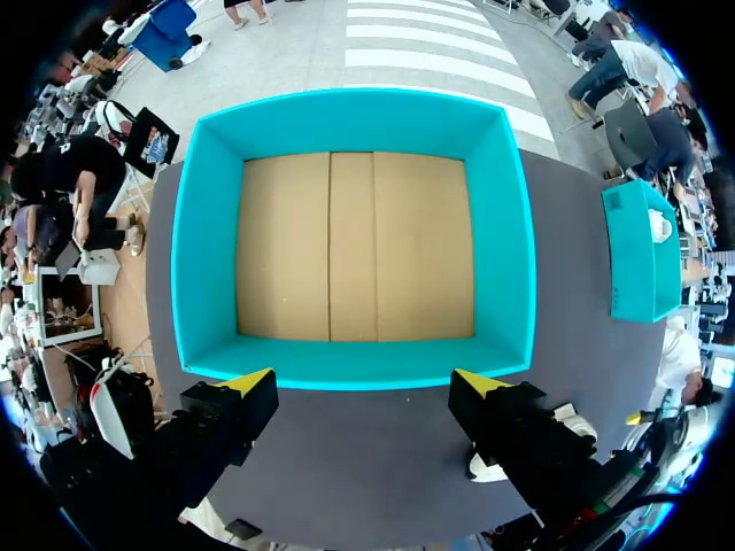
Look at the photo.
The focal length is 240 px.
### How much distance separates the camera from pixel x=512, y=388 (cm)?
7.3

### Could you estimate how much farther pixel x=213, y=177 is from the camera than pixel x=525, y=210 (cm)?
5.2

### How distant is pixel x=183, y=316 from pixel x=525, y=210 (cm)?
37.3

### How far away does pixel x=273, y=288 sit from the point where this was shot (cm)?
33.2

